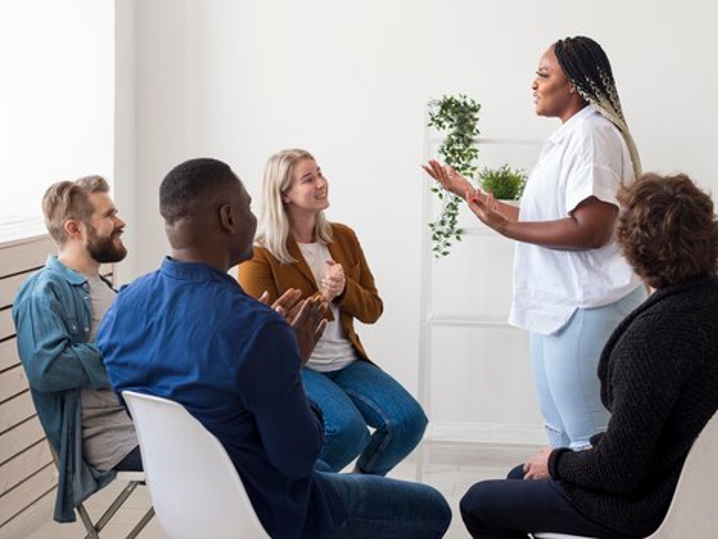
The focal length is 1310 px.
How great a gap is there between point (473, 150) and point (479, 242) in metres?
0.50

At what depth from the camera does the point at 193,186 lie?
2.55 metres

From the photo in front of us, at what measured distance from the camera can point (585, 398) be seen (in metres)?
3.14

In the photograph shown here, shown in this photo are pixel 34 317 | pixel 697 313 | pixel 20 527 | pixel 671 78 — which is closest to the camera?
pixel 697 313

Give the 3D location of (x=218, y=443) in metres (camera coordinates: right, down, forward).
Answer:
(-0.26, 0.32, 2.39)

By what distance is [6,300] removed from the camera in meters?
3.85

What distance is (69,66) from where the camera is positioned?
15.6ft

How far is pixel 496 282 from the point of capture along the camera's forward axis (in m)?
5.11

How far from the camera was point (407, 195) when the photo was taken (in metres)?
5.11

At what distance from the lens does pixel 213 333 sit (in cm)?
241

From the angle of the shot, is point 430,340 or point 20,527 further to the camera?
point 430,340

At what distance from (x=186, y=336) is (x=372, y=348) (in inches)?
110

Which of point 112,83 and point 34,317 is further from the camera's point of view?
point 112,83

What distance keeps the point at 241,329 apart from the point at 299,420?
20 cm

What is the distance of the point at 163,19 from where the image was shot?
5.16 meters

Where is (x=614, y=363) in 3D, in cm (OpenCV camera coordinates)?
(50, 18, 254)

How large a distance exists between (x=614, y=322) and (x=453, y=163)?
62.0 inches

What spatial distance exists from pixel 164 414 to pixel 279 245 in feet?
4.88

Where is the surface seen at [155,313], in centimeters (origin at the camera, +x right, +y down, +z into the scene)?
(-39, 8, 251)

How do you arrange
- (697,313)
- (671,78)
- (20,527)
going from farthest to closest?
(671,78)
(20,527)
(697,313)

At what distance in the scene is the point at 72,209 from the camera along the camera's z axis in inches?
139

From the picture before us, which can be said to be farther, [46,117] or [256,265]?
[46,117]

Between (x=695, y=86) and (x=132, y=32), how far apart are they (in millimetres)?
2164
